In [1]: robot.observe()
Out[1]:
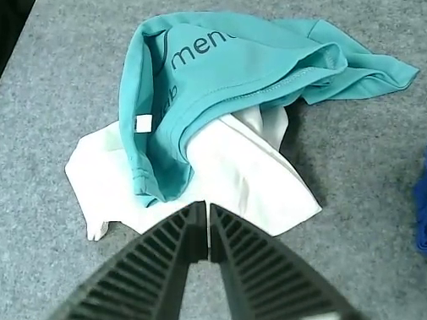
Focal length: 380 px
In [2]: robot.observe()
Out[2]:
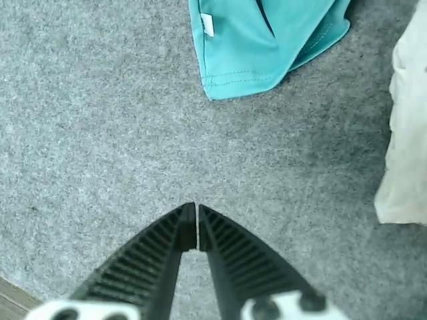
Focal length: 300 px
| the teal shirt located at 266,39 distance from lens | 0.22 m |
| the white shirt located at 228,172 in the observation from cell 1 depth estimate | 0.28 m |
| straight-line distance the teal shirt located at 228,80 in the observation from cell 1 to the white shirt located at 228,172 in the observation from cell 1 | 0.07 m |
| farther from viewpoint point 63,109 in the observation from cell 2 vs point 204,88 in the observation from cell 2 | Point 63,109 in the observation from cell 2 |
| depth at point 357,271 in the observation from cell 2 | 0.21 m |
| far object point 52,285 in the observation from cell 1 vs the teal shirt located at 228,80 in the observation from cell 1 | Point 52,285 in the observation from cell 1 |
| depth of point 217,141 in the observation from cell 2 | 0.24 m |
